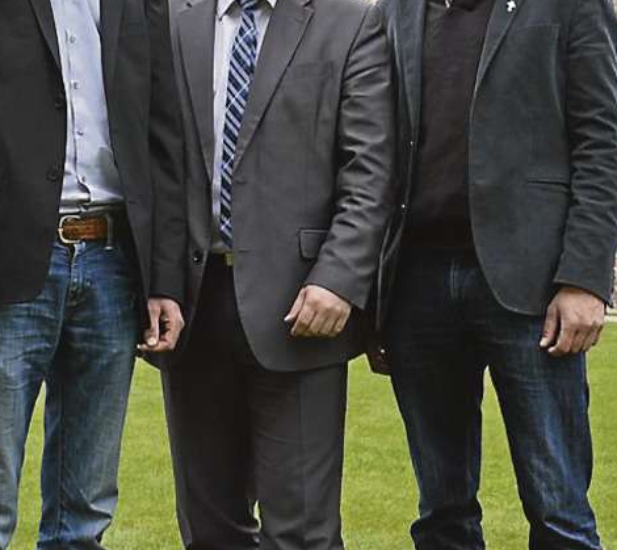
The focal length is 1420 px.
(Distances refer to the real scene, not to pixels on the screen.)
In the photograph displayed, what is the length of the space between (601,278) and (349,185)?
630 mm

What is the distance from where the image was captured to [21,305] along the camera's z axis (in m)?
3.07

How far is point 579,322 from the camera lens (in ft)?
10.9

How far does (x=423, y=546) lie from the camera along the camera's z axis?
3.67 meters

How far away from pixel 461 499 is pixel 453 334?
446 mm

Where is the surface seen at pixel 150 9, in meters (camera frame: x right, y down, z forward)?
(-0.37, -0.63, 3.32)

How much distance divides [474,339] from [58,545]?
110cm

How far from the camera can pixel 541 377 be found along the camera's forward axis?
11.1ft

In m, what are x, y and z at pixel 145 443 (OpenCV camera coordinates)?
(-0.90, 0.92, 7.82)

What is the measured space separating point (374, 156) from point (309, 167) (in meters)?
0.16

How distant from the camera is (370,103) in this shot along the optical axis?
11.3 feet

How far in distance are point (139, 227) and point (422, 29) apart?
36.2 inches

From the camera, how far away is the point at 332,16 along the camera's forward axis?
350 cm

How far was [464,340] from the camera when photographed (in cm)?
348

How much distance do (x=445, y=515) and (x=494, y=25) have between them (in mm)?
1230

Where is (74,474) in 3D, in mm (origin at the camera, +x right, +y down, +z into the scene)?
(-532, 452, 3245)

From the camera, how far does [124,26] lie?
324 centimetres

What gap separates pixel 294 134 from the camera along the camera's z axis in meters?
3.41
